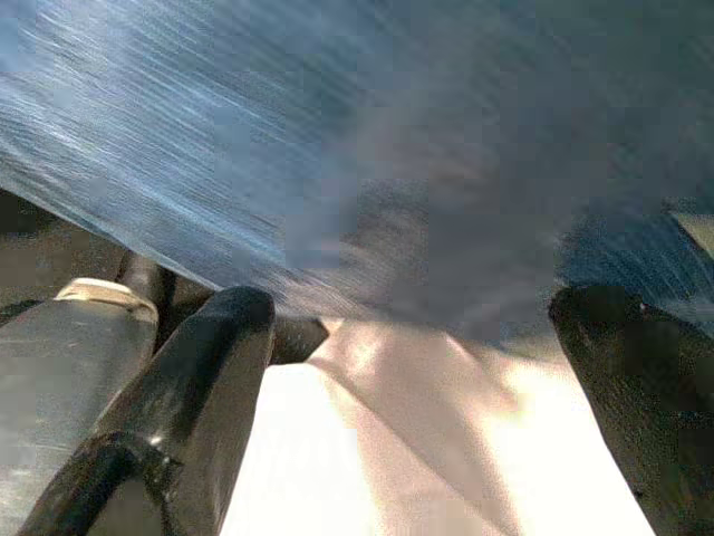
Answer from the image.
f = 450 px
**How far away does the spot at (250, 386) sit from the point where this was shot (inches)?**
roughly 3.2 in

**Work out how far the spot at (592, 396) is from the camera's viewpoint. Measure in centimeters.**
roughly 8.7 cm

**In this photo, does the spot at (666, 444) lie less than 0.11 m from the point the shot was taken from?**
yes

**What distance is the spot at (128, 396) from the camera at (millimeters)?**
roughly 62 mm

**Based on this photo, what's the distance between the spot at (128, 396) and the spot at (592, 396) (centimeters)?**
roughly 8.1 cm

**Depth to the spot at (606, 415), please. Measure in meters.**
roughly 0.082 m

